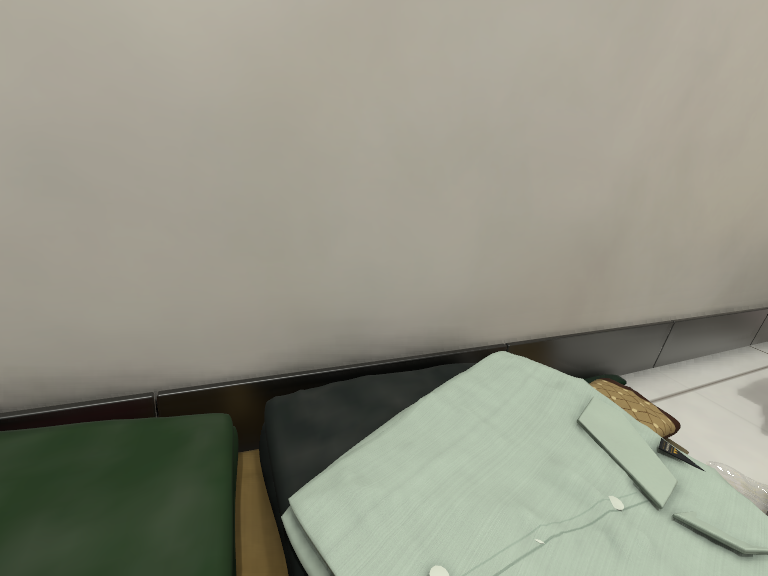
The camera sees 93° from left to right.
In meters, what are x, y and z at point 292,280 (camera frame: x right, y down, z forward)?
(-0.083, -0.007, 0.331)

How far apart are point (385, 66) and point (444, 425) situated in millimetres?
286

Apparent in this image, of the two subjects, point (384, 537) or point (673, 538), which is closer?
point (384, 537)

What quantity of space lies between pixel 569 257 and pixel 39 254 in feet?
1.741

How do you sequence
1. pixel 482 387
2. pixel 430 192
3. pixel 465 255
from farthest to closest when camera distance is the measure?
pixel 465 255
pixel 430 192
pixel 482 387

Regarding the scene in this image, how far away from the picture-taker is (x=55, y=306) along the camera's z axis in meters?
0.263

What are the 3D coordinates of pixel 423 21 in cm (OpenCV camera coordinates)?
(3.2, -21.3, 29.3)

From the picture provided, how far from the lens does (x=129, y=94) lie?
0.235 metres

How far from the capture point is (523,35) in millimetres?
333

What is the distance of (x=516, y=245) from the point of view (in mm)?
432

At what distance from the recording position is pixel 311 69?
27.3 cm

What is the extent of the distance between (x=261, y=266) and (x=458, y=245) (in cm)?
20.4

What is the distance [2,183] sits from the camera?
22.7 cm

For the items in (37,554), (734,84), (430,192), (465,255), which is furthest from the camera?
(734,84)

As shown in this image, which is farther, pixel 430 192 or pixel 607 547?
pixel 430 192

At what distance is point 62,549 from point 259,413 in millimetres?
178

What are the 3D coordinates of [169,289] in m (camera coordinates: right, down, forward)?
(-0.170, 0.001, 0.290)

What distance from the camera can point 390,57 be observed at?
29.3cm

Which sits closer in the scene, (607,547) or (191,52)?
(607,547)

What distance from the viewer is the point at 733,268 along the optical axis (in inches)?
27.34

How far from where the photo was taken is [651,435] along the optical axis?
301 millimetres

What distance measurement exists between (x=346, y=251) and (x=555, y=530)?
0.255 m

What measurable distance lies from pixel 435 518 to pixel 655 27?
52.1 centimetres
